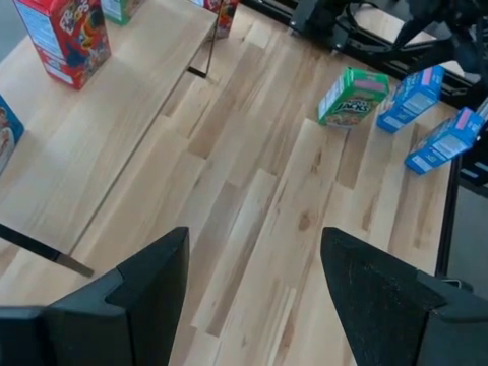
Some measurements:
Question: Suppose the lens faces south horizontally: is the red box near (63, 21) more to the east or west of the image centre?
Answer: east

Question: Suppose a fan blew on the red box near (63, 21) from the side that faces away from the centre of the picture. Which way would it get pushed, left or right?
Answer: right

